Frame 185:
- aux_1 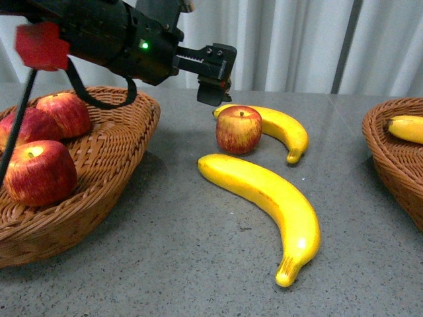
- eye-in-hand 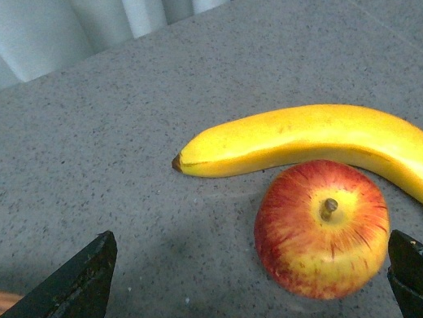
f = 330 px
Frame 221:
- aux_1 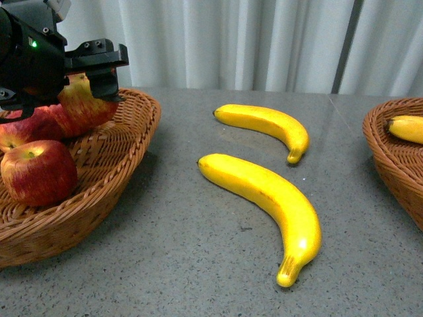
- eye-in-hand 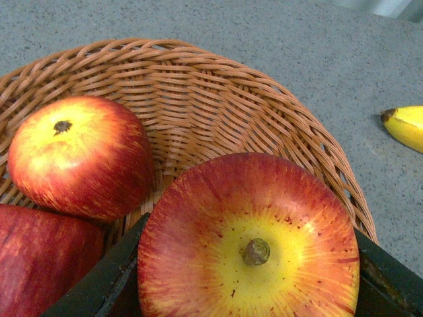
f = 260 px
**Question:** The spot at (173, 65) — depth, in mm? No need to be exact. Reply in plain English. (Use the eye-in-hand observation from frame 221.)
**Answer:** The range from the camera to the spot at (173, 65) is 179 mm.

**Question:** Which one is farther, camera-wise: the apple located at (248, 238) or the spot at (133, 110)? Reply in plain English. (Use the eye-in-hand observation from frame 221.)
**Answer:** Seen from the camera, of the apple located at (248, 238) and the spot at (133, 110) the further one is the spot at (133, 110).

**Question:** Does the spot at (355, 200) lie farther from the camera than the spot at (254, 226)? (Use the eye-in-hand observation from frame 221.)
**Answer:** yes

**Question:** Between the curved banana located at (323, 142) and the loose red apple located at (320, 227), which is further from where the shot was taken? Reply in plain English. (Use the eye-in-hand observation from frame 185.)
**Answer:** For the loose red apple located at (320, 227) versus the curved banana located at (323, 142), the deeper object is the curved banana.

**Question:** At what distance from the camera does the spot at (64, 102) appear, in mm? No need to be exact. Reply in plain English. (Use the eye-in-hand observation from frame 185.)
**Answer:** The depth at the spot at (64, 102) is 299 mm.

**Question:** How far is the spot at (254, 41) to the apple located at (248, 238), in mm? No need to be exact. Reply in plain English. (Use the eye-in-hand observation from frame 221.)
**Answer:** Measured in 3D, the distance from the spot at (254, 41) to the apple located at (248, 238) is 264 mm.

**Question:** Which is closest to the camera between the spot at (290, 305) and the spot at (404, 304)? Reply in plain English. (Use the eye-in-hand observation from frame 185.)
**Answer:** Between the spot at (290, 305) and the spot at (404, 304), the one closer to the camera is the spot at (404, 304).

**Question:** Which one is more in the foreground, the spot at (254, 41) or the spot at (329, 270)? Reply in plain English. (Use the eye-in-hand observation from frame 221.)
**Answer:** Of the spot at (329, 270) and the spot at (254, 41), the one nearer the lens is the spot at (329, 270).

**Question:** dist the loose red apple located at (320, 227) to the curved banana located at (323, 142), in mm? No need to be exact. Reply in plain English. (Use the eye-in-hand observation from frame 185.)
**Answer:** The direct distance between the loose red apple located at (320, 227) and the curved banana located at (323, 142) works out to 79 mm.

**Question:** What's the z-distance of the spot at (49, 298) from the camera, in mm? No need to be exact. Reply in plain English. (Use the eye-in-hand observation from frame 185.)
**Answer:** The depth at the spot at (49, 298) is 70 mm.

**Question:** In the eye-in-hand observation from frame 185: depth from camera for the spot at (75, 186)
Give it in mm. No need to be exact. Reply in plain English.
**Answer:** The camera sees the spot at (75, 186) at a depth of 246 mm.

